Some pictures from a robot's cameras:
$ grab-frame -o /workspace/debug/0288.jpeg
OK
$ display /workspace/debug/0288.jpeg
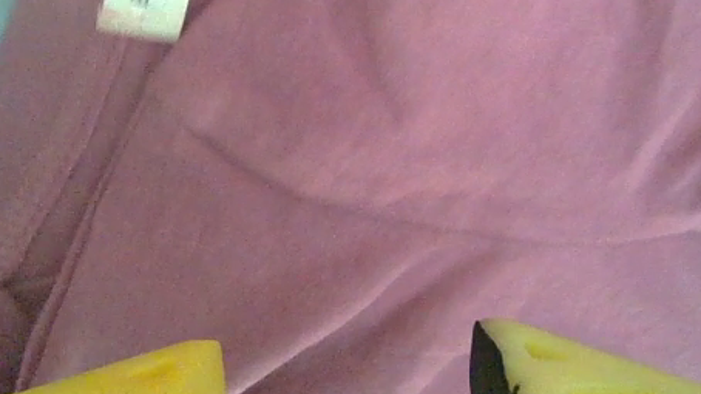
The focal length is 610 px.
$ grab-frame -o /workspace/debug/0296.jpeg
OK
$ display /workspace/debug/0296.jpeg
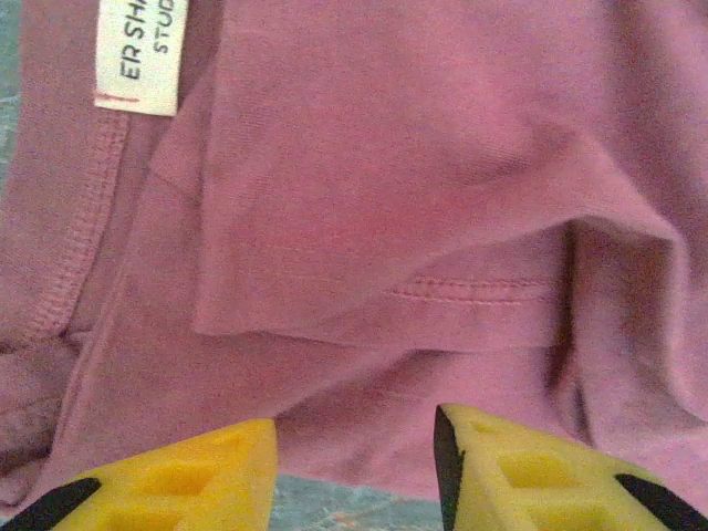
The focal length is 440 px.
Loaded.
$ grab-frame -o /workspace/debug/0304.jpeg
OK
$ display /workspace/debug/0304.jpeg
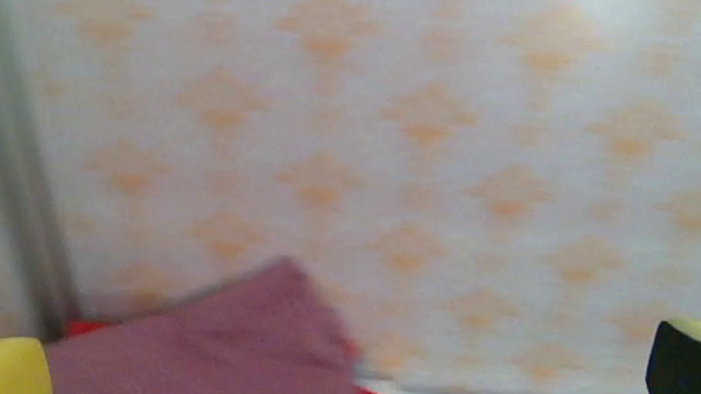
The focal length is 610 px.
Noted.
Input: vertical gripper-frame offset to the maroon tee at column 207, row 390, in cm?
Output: Down by 30.5 cm.
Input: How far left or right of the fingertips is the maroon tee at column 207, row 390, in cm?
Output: Left by 10.4 cm.
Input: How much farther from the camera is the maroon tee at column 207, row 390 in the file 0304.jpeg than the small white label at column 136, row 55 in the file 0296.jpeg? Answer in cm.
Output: 36.5 cm.
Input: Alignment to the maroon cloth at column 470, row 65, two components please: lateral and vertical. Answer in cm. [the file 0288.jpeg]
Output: Right by 3.2 cm, then up by 1.7 cm.
